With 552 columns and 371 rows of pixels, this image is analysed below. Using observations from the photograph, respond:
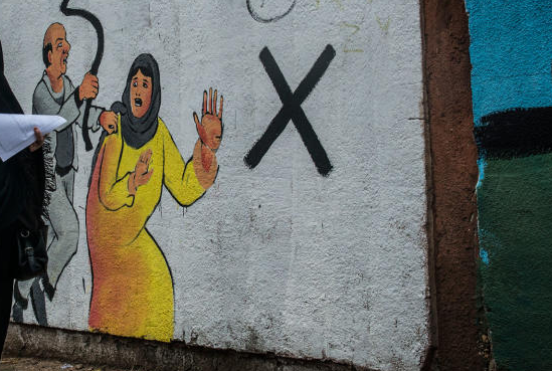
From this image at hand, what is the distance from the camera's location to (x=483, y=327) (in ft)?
10.6

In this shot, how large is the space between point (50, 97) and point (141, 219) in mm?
1305

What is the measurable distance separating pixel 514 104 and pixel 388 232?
0.74 m

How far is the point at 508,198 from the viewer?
317 cm

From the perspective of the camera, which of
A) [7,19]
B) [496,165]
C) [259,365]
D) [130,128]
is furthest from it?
[7,19]

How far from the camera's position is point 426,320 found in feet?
11.0

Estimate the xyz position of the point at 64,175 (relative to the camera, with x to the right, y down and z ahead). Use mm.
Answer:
(-1385, -63, 5126)

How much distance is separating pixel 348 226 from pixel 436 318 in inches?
21.6

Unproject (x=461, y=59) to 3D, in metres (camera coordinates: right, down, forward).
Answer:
(0.75, -0.51, 3.31)

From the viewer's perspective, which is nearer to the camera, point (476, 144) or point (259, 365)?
point (476, 144)

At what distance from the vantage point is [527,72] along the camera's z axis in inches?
124

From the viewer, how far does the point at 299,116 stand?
12.5ft

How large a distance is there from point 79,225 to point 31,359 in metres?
0.99

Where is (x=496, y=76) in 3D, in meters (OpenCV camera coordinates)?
(0.86, -0.43, 3.21)

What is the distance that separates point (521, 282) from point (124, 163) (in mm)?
2453

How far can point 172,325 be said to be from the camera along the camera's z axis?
14.1 feet

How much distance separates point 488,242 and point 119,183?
2.33 metres

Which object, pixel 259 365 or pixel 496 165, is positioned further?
pixel 259 365

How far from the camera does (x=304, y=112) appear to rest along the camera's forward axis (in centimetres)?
380

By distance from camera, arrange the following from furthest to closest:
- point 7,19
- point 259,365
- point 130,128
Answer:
point 7,19
point 130,128
point 259,365

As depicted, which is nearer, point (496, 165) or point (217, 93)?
point (496, 165)

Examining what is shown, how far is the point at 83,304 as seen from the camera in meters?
4.88

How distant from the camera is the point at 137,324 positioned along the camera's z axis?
177 inches
